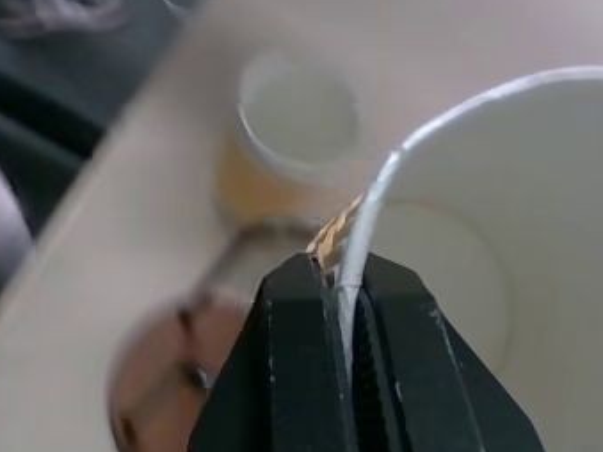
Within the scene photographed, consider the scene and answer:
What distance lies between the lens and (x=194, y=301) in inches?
14.98

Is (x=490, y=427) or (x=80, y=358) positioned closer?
(x=490, y=427)

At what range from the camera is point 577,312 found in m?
0.136

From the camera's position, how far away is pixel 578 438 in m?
0.128

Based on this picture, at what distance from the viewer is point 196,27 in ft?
1.502

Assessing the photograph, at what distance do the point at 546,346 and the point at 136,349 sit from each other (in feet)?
0.830

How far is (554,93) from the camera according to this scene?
0.090 meters

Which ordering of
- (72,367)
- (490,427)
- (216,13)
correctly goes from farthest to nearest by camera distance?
1. (216,13)
2. (72,367)
3. (490,427)

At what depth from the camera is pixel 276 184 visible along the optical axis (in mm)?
367

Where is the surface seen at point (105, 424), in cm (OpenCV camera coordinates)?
(-9.5, 9.6, 34.3)

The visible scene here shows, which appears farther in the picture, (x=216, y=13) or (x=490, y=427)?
(x=216, y=13)

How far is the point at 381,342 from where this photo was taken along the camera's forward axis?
0.242 feet

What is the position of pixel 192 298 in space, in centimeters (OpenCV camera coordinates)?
(-5.8, 3.9, 38.3)

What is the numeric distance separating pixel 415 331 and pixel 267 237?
34.2cm

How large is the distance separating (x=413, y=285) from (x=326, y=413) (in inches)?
0.81

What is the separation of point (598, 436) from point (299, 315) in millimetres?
75

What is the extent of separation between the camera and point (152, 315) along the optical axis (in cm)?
37.1

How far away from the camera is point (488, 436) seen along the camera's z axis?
0.066m

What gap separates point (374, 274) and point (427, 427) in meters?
0.021

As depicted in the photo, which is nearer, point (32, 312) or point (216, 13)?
point (32, 312)

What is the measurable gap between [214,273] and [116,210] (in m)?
0.064

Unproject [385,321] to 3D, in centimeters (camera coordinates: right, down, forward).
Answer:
(0.9, 1.0, 7.5)

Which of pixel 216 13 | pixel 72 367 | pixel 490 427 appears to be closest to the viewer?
pixel 490 427
